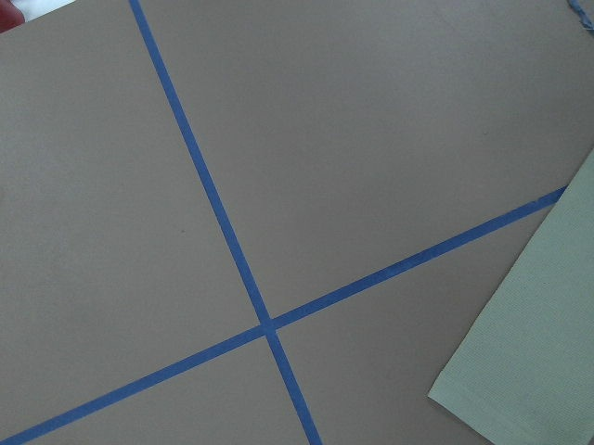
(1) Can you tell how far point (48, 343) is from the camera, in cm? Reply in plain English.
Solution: Its depth is about 39.2 centimeters.
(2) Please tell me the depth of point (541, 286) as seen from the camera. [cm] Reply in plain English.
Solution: Maybe 37.5 centimeters.
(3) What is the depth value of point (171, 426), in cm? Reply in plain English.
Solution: Maybe 37.3 centimeters.
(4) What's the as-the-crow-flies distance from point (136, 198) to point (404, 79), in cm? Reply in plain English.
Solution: Around 28.3 centimeters.
